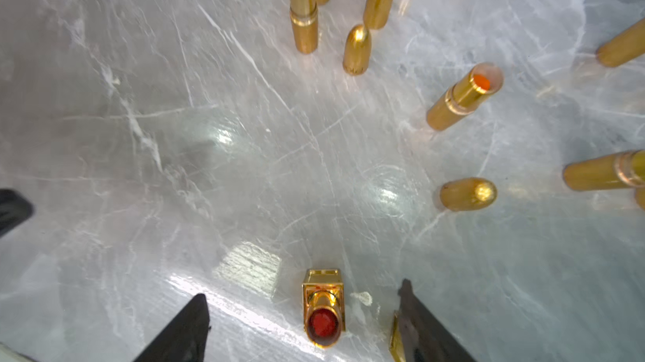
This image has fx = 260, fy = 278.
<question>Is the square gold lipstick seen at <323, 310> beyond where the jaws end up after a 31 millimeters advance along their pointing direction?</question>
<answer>No.</answer>
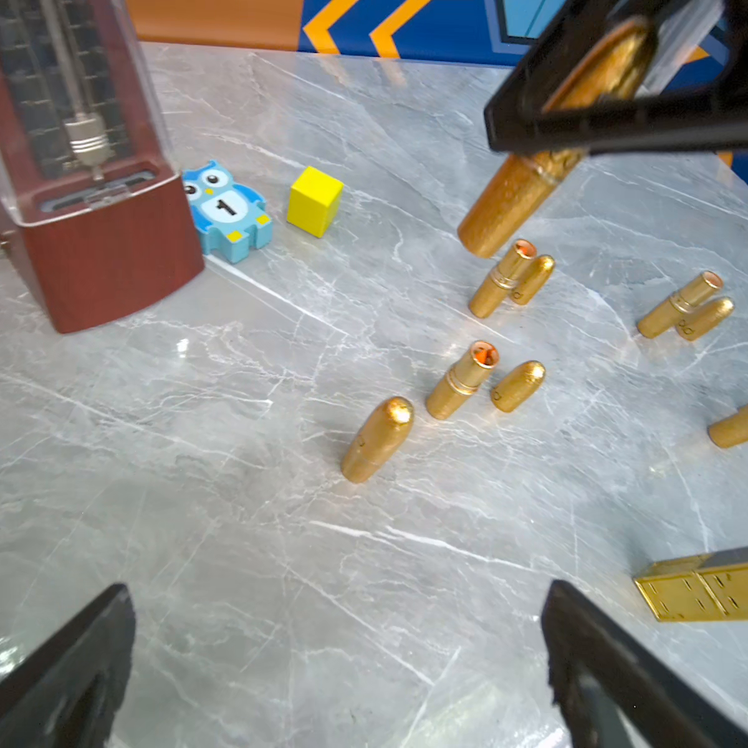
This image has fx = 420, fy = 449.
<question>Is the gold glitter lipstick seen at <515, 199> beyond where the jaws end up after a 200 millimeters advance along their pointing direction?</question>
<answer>No.</answer>
